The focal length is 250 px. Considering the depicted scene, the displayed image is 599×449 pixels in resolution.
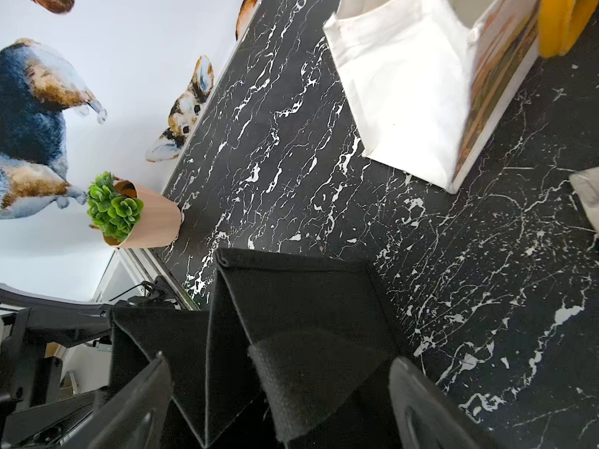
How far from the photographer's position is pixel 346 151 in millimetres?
443

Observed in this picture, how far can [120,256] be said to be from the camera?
67.3 centimetres

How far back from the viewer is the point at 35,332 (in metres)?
0.20

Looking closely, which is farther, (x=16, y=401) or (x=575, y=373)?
(x=575, y=373)

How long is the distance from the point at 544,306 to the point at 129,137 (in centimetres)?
80.3

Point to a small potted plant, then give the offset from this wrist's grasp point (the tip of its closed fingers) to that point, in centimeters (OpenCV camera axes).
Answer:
(134, 217), offset (-31.4, -6.4, 36.9)

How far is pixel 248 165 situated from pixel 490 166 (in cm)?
40.7

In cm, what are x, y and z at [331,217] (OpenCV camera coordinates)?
(5.2, -1.1, 43.4)

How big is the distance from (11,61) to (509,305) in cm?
82.1

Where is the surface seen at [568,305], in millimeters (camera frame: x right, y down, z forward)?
(296, 84, 301)

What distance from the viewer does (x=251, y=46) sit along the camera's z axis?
588mm

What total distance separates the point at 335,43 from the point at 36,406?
0.37m

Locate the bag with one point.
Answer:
[300, 370]

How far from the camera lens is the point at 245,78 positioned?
1.902 ft

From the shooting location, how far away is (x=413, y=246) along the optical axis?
1.230 feet

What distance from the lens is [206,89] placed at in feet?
2.23

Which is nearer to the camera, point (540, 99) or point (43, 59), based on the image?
point (540, 99)

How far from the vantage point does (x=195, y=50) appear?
2.000 feet

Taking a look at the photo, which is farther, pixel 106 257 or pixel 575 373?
pixel 106 257
